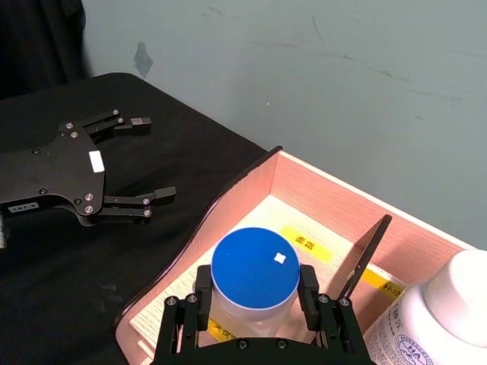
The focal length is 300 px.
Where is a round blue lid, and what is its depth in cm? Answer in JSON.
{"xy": [254, 262], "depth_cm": 15.4}
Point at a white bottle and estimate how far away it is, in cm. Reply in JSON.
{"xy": [435, 323], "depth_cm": 13.5}
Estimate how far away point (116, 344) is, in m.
0.206
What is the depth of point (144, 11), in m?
0.568
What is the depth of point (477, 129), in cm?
30.5
